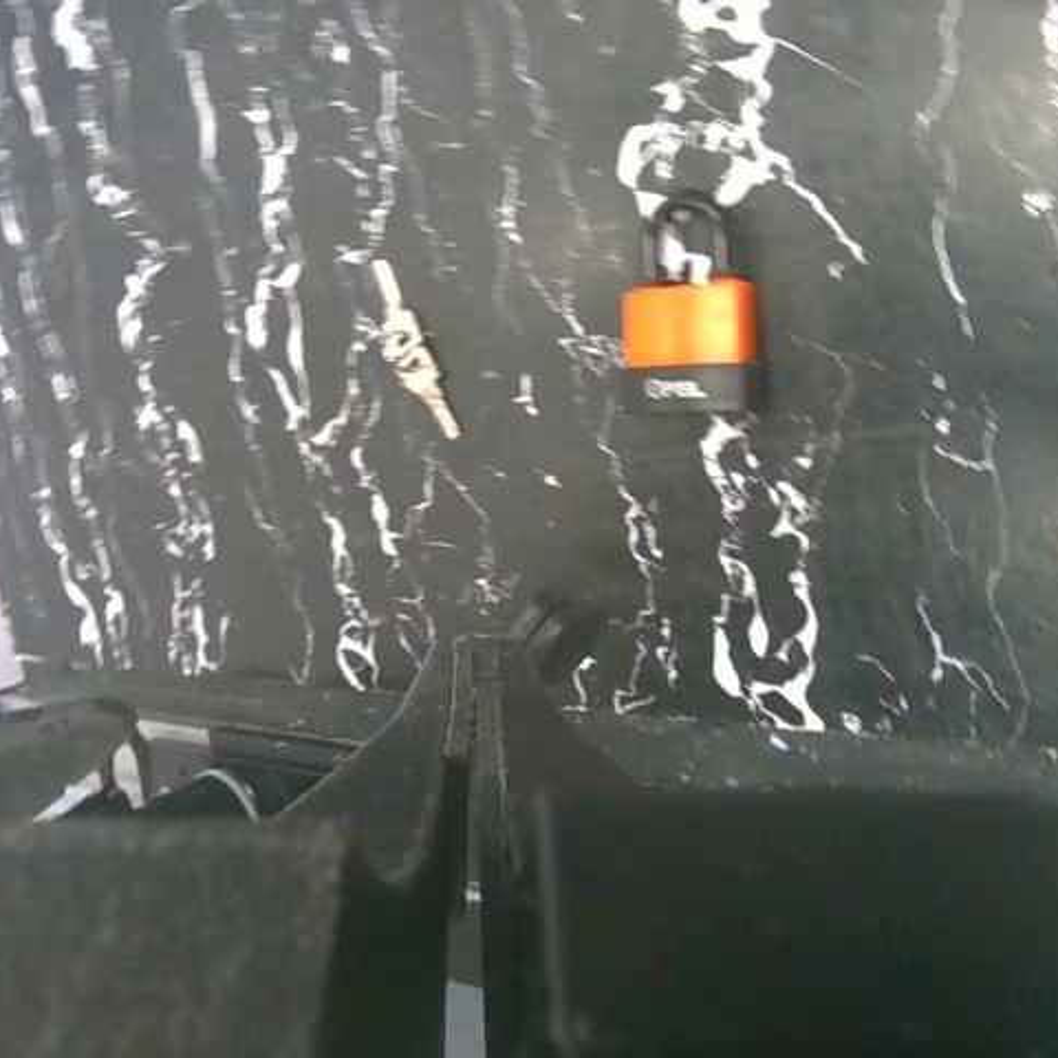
<question>With columns numbered from the right edge, is the column shift that would bring the padlock to the centre negative or positive? Return JSON.</question>
<answer>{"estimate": "positive"}</answer>
<question>If the black shackle were slid straight up to the top edge of the photo, would it still be in the right half? Return JSON.</question>
<answer>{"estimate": "yes"}</answer>
